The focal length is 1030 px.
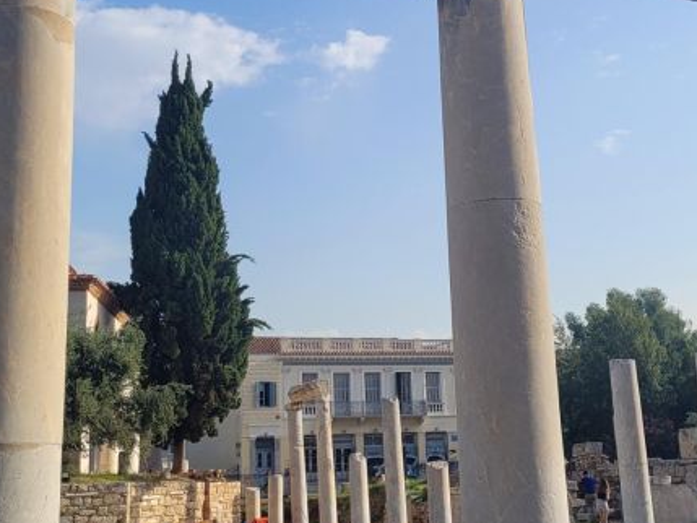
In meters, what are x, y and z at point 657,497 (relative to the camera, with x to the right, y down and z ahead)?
(7.70, 5.87, 26.07)

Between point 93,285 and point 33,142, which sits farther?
point 93,285

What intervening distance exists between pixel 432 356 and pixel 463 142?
5261 centimetres

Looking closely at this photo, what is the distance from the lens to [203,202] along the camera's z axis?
34.4 m

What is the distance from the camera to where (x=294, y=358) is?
187 feet

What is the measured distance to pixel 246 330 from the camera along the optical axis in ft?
115

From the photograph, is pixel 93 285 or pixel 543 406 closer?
pixel 543 406

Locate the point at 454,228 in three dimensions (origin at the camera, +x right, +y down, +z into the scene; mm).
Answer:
(673, -215, 6544)

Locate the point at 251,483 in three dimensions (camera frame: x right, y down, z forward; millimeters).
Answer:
(-3851, 8730, 41596)

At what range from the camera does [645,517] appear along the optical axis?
15.8 m

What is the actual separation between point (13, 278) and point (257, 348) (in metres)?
52.1

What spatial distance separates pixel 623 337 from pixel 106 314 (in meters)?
22.7

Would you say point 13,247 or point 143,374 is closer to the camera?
point 13,247

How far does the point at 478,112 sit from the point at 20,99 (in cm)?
282

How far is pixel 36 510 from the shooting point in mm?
5081

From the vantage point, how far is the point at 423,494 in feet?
120

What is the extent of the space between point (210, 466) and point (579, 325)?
20.7 metres

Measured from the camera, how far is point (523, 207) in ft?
21.2

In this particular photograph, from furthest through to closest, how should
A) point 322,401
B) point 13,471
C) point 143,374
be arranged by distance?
point 143,374, point 322,401, point 13,471

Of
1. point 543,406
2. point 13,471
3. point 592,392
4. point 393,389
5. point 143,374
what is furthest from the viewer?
point 393,389

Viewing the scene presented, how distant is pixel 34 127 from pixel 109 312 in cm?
3303

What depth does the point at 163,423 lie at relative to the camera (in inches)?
1212

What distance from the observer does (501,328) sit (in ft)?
20.6
